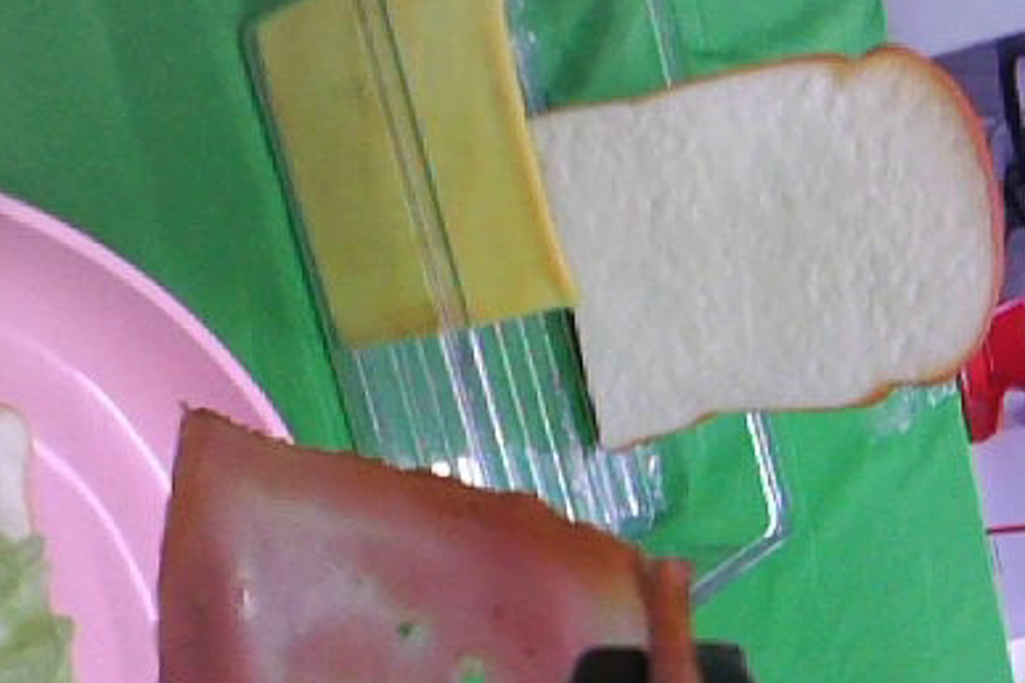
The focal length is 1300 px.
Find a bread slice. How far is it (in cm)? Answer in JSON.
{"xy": [780, 228], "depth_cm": 37.4}
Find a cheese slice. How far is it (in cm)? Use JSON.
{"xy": [446, 3], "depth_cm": 28.5}
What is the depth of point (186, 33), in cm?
30.8
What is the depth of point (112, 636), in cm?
25.8
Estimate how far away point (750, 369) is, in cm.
38.6
